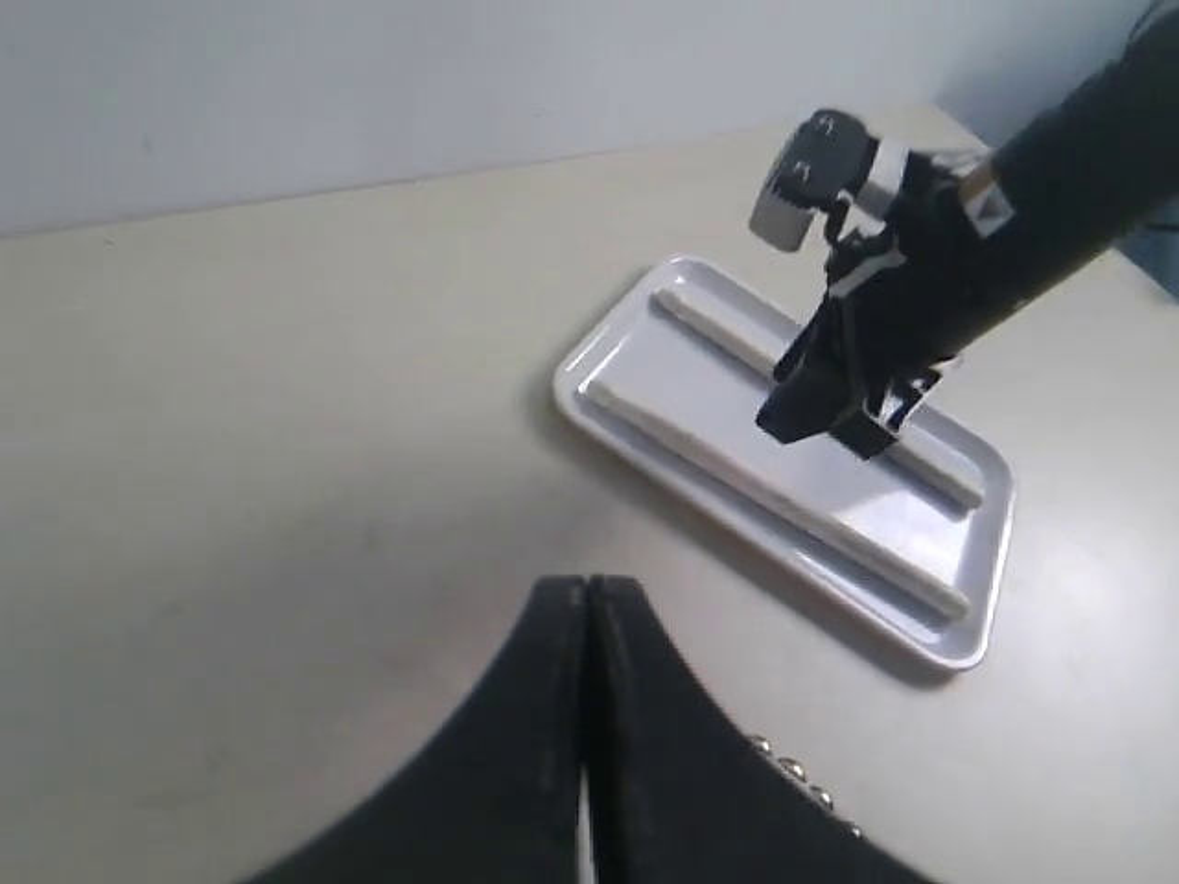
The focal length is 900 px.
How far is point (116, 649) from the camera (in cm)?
33.7
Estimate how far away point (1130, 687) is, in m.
0.491
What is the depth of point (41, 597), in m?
0.340
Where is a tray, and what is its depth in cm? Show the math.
Position in the image: (653, 358)
Edge pixels: (599, 325), (1000, 584)
Size in pixels = sqrt((1000 - 599)**2 + (584 - 325)**2) = 477 px
Physical size ~ 26.4 cm
Distance = focal length * physical size / size in pixels = 900 * 26.4 / 477 = 49.8 cm
